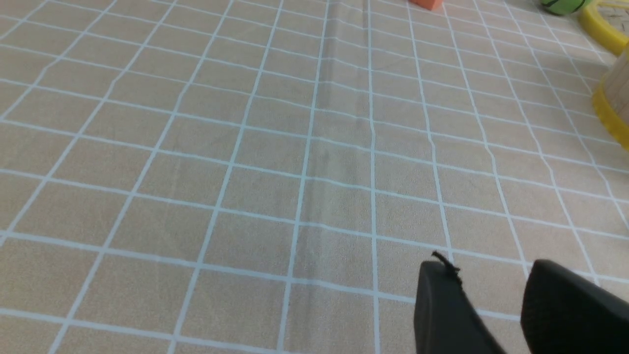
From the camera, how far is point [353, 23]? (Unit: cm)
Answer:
47 centimetres
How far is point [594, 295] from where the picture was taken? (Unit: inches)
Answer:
4 inches
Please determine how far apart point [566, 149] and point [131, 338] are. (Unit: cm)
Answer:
37 centimetres
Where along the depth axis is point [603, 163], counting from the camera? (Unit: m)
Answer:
0.39 metres
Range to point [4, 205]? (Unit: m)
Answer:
0.24 metres
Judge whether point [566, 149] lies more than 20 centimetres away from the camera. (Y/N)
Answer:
Y
